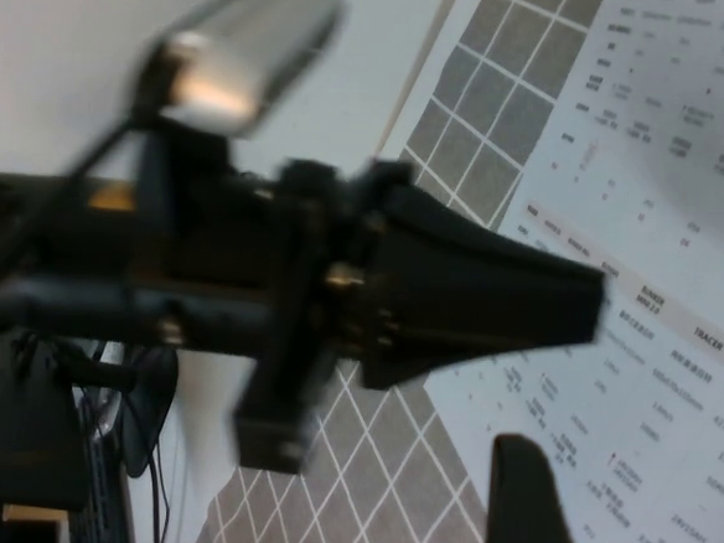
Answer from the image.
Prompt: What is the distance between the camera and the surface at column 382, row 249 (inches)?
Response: 8.7

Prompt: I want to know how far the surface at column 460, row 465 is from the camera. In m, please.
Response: 0.404

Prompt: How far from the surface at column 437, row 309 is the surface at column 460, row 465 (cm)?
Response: 21.4

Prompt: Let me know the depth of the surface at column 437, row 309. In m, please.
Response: 0.214

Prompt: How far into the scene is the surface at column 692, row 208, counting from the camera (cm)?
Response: 31.8

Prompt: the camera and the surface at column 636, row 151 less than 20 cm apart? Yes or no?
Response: no

